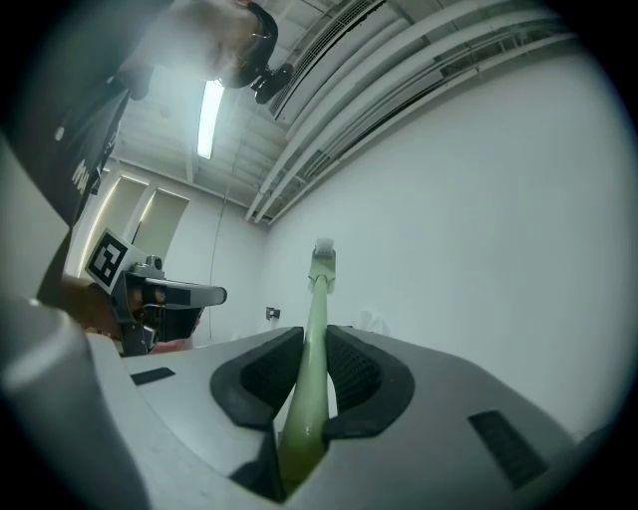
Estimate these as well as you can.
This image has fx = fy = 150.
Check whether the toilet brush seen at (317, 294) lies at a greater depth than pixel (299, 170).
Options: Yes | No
No

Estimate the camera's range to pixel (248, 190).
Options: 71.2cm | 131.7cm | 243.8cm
243.8cm

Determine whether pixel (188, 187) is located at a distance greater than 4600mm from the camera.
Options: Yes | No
No

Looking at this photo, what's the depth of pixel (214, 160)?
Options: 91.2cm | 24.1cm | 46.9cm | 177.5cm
177.5cm

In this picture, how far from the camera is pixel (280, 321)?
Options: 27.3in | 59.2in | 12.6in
59.2in

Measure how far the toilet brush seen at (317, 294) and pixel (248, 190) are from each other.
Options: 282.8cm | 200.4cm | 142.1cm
282.8cm

